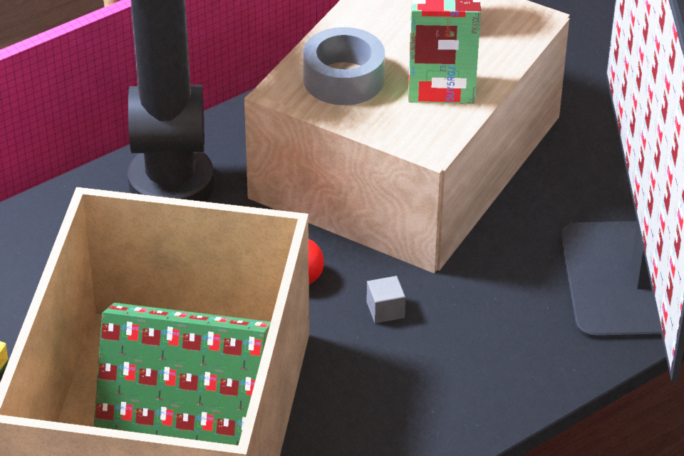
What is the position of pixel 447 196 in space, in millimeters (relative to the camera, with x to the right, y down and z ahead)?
(142, -42, 2675)

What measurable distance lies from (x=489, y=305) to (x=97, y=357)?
53.2 cm

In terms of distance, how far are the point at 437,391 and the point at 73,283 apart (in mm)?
489

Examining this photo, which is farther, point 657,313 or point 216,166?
point 216,166

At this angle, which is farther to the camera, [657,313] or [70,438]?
[657,313]

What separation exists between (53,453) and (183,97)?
638mm

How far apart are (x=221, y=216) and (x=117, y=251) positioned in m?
0.164

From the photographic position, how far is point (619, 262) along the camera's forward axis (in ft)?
9.035

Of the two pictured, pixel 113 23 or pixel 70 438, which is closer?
pixel 70 438

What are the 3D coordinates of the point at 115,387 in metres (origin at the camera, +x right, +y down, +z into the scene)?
(-0.281, 0.197, 2.475)

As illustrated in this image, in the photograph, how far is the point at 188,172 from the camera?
9.280 ft

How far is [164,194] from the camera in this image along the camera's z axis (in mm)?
2813

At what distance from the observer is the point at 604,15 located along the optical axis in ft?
10.436

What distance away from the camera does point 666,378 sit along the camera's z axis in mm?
3612

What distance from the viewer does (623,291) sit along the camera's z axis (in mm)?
2712

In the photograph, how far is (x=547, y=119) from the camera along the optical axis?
2.948m

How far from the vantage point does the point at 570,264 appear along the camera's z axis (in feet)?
9.023
